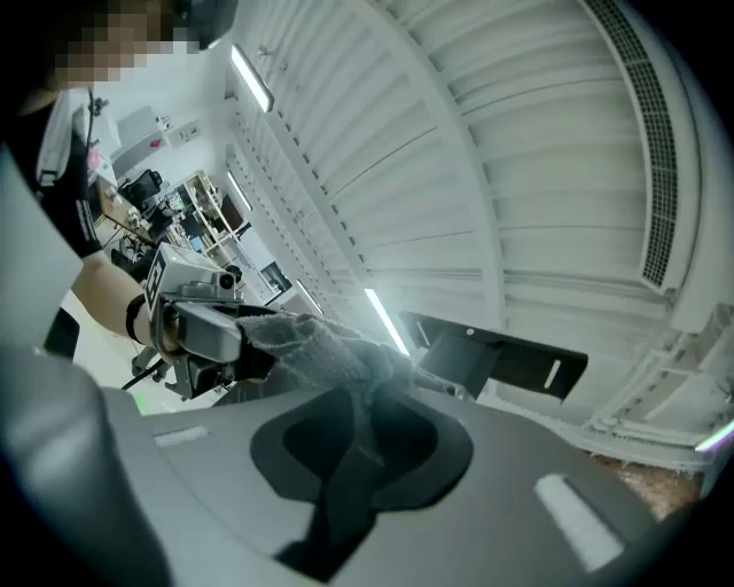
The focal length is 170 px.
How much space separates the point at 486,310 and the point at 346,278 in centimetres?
240.2

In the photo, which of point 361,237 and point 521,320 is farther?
point 361,237

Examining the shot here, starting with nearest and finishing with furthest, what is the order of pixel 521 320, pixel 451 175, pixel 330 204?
pixel 451 175 → pixel 521 320 → pixel 330 204

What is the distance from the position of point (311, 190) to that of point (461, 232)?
1.80 metres

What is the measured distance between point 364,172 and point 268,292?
4.25m

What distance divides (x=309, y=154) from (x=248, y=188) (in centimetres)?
351.0

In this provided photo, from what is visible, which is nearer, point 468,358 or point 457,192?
point 468,358

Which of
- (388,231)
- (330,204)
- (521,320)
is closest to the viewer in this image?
(521,320)

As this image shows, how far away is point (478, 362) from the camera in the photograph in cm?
15.1

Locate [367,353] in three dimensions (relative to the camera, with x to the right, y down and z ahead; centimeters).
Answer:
(0.0, 3.5, 9.6)

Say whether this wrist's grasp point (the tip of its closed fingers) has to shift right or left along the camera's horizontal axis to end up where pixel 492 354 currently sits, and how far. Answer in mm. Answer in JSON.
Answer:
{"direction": "right", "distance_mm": 138}

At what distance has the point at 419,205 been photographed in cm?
127.5

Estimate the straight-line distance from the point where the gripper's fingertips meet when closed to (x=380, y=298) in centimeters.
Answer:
173.7

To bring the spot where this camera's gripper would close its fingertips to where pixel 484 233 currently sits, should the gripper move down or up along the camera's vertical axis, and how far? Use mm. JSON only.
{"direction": "up", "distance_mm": 427}

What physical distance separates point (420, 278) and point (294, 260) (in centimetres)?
402.2

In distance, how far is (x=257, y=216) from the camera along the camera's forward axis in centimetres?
407.1

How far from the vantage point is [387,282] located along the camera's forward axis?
2.35 meters

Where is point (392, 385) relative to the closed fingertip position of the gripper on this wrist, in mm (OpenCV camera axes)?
(21, -2, -18)

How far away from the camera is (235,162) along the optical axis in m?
3.37

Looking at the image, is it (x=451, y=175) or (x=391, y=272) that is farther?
(x=391, y=272)

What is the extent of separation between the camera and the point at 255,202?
12.974 feet

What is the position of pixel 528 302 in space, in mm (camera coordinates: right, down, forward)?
(1232, 67, 1039)

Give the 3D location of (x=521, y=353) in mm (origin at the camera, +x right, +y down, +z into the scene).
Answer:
(169, 66, 146)

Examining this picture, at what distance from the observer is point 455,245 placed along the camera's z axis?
126.7 centimetres

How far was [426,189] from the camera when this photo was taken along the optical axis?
1141 millimetres

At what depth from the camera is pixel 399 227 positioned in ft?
5.18

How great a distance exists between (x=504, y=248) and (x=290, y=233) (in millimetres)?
3550
